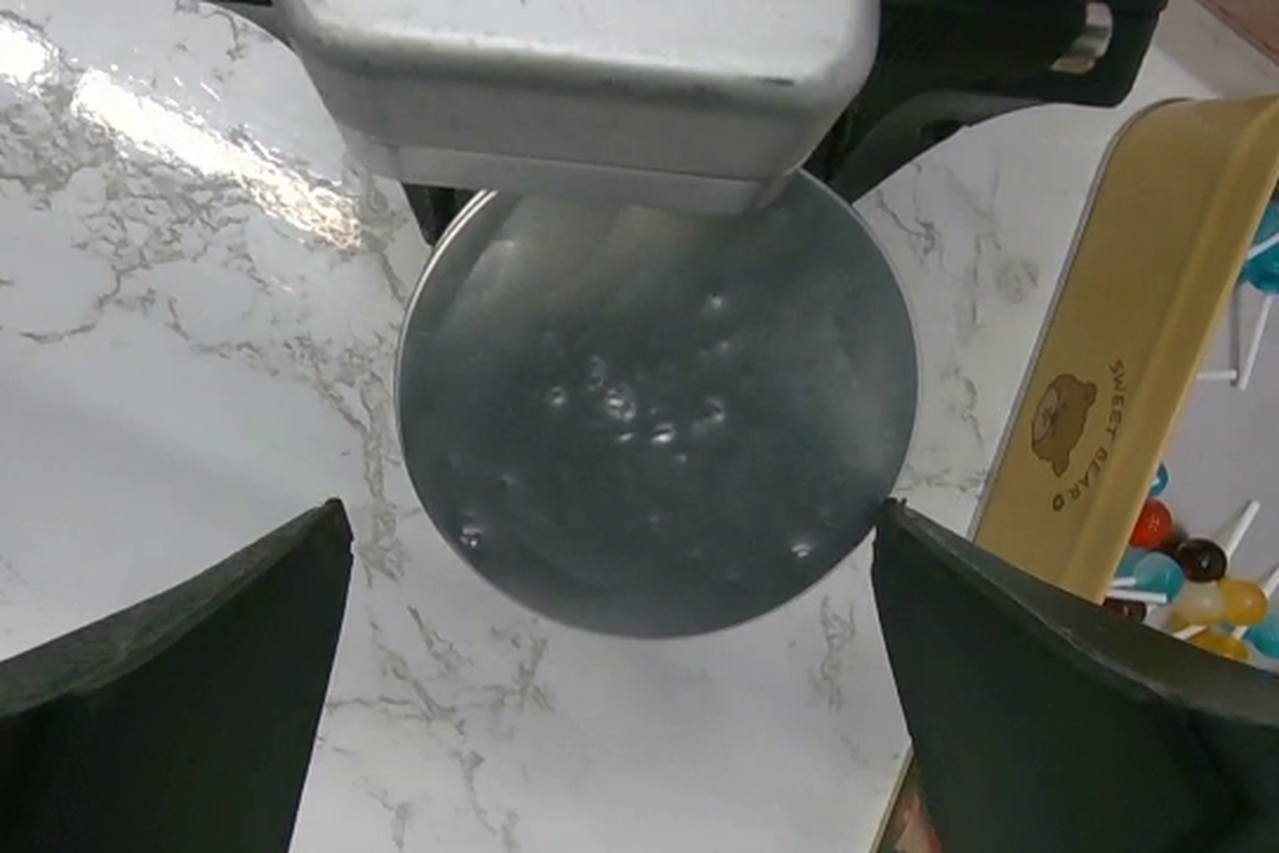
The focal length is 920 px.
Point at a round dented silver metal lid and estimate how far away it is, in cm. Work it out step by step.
Position in the image: (658, 404)
Endpoints: (402, 427), (914, 393)
Size in the image = √((914 − 402)² + (427 − 393)²) = 513 px
Real size ≈ 8.1 cm
Distance = focal length × real size ÷ size in the image = 920 × 8.1 ÷ 513 = 14.5 cm
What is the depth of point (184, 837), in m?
0.094
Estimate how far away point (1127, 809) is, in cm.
7.7
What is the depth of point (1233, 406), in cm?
27.5
